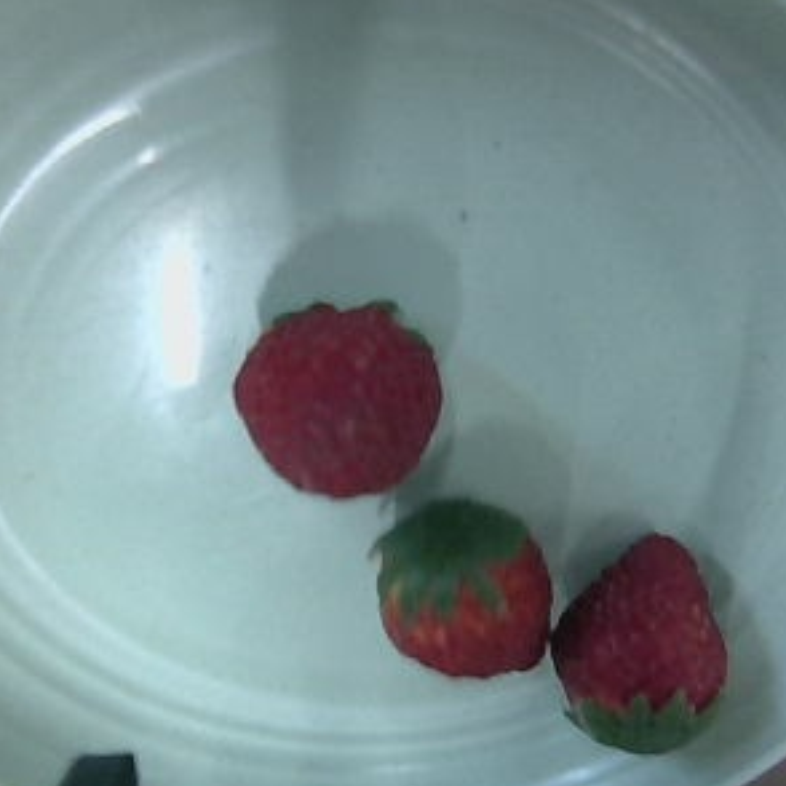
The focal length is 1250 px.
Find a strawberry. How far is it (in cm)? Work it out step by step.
Location: (338, 388)
Endpoints: (272, 323), (411, 471)
Size in the image = √((411 - 272)² + (471 - 323)²) = 203 px
True size ≈ 3.1 cm
Distance = focal length × true size / size in the image = 1250 × 3.1 / 203 = 19.1 cm
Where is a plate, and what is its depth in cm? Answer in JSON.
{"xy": [191, 94], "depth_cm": 17.4}
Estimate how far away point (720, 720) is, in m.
0.240
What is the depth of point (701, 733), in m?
0.231
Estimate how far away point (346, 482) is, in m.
0.188
